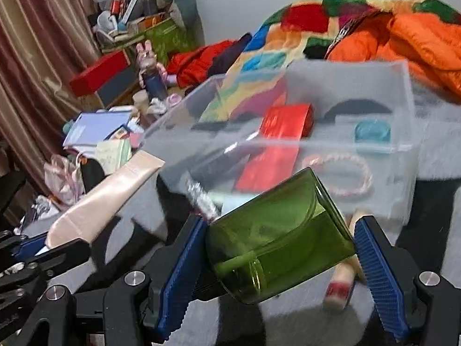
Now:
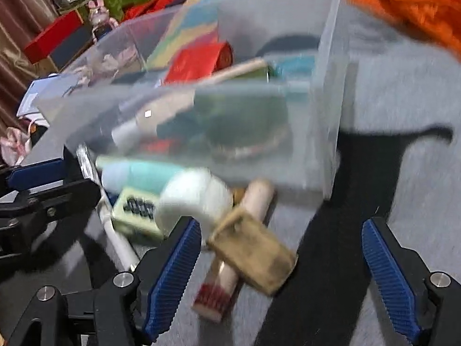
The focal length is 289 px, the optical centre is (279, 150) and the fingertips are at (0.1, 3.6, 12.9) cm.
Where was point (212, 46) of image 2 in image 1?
[295, 106]
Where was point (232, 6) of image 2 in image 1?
[302, 71]
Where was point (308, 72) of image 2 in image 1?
[380, 133]
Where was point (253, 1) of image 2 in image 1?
[321, 68]
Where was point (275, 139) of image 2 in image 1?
[365, 184]
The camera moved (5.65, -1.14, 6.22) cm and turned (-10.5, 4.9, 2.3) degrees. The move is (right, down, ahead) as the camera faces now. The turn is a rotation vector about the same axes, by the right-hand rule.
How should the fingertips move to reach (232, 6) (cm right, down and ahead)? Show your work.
Same point in image 1: (302, 71)
Lens distortion: too large to triangulate
Depth by eye ≈ 24.8 cm
Right of the camera ≈ -4.4 cm
Down from the camera ≈ -13.7 cm
From the fingertips = (right, down, depth) − fingertips = (-4.4, -13.7, 24.8) − (0.1, 3.6, 12.9) = (-4.5, -17.3, 11.9) cm
If I closed now, would that point be between the fingertips? no
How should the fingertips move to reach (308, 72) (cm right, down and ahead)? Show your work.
Same point in image 1: (380, 133)
Lens distortion: too large to triangulate
Depth by eye ≈ 22.2 cm
Right of the camera ≈ 2.3 cm
Down from the camera ≈ -6.2 cm
From the fingertips = (right, down, depth) − fingertips = (2.3, -6.2, 22.2) − (0.1, 3.6, 12.9) = (2.2, -9.8, 9.3) cm
If I closed now, would that point be between the fingertips? no
